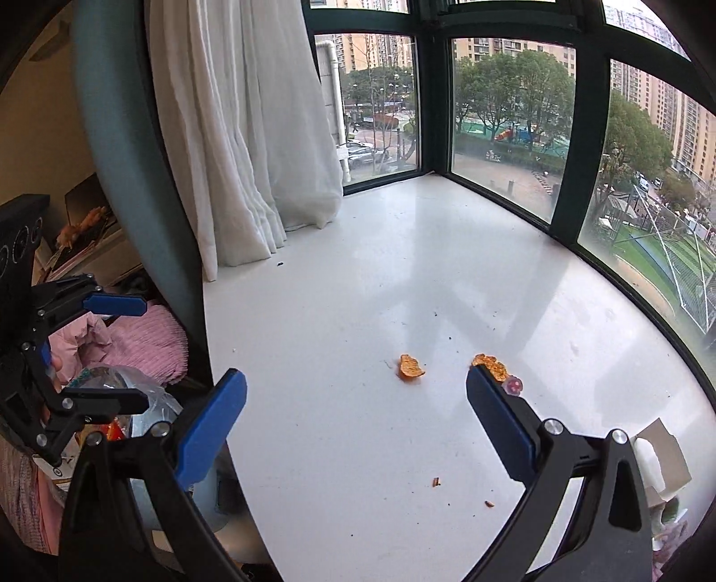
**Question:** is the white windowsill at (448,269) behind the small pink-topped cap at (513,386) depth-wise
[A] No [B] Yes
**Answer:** B

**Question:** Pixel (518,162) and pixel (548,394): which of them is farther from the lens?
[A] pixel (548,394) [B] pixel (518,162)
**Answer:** B

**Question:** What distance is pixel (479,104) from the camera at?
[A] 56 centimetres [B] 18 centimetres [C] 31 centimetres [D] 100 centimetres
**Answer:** A

